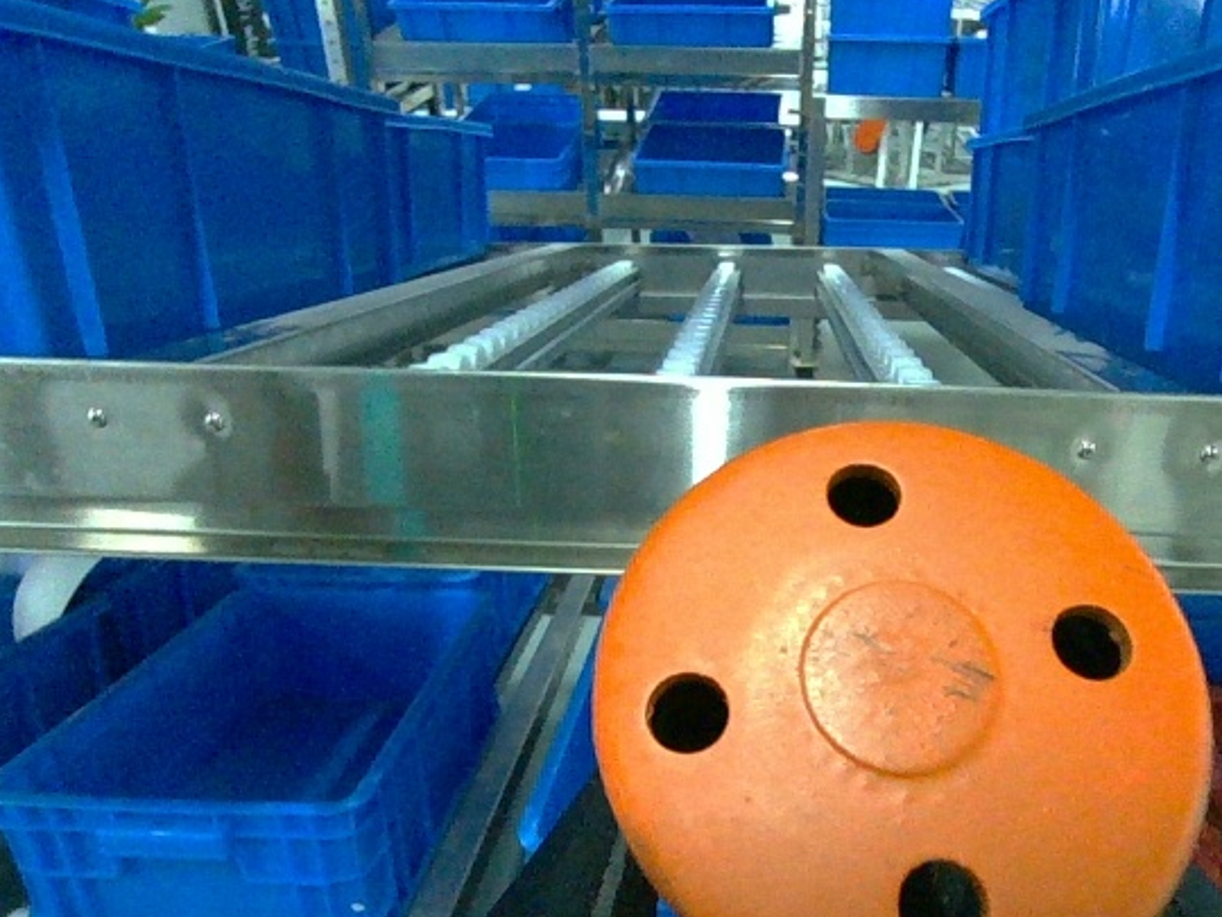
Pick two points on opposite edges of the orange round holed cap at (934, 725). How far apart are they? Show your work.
Actual span: about 4.5 cm
Edge pixels: (596, 725), (1209, 725)
Apparent span = 1209 - 596 = 613 px
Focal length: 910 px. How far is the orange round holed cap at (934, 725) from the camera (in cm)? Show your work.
Distance from the camera = focal length * actual span / apparent span = 910 * 4.5 / 613 = 6.7 cm
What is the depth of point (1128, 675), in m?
0.07
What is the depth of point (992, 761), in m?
0.06
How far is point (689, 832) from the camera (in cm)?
6.6
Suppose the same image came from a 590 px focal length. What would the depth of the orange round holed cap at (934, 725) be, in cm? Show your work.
Distance from the camera = focal length * actual span / apparent span = 590 * 4.5 / 613 = 4.3 cm
